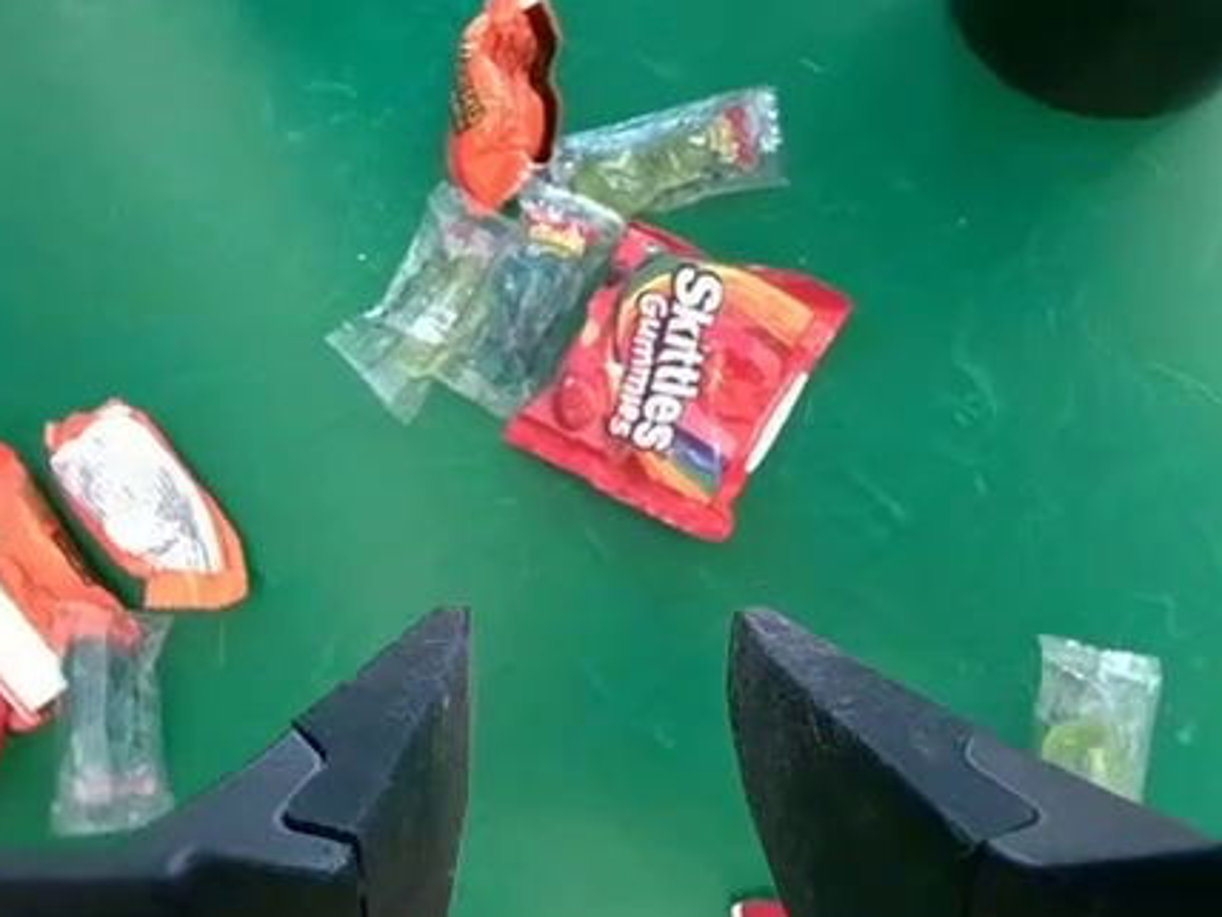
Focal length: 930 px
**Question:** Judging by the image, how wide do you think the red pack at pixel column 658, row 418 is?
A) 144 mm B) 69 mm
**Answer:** B)

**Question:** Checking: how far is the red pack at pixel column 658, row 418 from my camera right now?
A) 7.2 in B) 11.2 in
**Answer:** B)

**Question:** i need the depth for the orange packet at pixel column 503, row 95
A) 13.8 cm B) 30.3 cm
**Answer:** B)

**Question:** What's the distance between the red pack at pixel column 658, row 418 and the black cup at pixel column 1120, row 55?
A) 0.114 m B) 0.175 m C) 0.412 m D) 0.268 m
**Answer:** B)

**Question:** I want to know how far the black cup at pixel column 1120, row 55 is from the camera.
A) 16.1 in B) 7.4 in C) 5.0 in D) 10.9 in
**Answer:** D)

